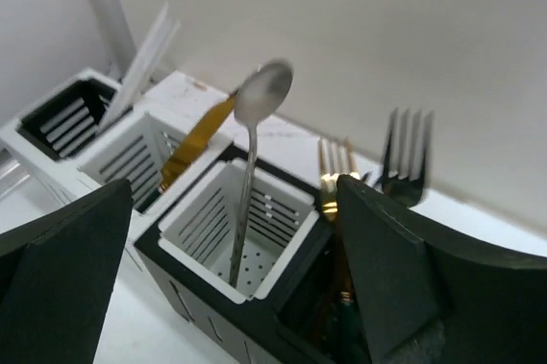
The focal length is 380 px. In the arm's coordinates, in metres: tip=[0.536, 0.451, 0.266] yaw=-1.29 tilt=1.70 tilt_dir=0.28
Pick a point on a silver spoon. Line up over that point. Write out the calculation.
Silver spoon: at (265, 89)
Going straight down, the gripper lands at: (248, 296)
Gap right in the picture ≈ 0.016 m
Gap up in the picture ≈ 0.107 m
Picture right, in the arm's axes = (cos(yaw), sin(yaw)) = (cos(-1.29), sin(-1.29)) = (0.277, -0.961)
Picture up, in the arm's axes = (-sin(yaw), cos(yaw)) = (0.961, 0.277)
Move = gap right × picture right + gap up × picture up = 0.016 × (0.277, -0.961) + 0.107 × (0.961, 0.277) = (0.107, 0.014) m
New position = tip + move = (0.536, 0.451) + (0.107, 0.014) = (0.643, 0.465) m
Length of the move = √(0.107² + 0.014²) = 0.108 m
Lined up before the move (within 0.02 m)? 0.108 ≥ 0.02, so no
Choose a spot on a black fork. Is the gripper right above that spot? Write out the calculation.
Black fork: at (404, 181)
Going straight down, the gripper lands at: (248, 296)
Gap right in the picture ≈ 0.094 m
Gap up in the picture ≈ 0.048 m
Picture right, in the arm's axes = (cos(yaw), sin(yaw)) = (cos(-1.29), sin(-1.29)) = (0.277, -0.961)
Picture up, in the arm's axes = (-sin(yaw), cos(yaw)) = (0.961, 0.277)
Move = gap right × picture right + gap up × picture up = 0.094 × (0.277, -0.961) + 0.048 × (0.961, 0.277) = (0.072, -0.077) m
New position = tip + move = (0.536, 0.451) + (0.072, -0.077) = (0.608, 0.374) m
Length of the move = √(0.072² + (-0.077)²) = 0.105 m
Lined up (within 0.02 m)? 0.105 ≥ 0.02, so no
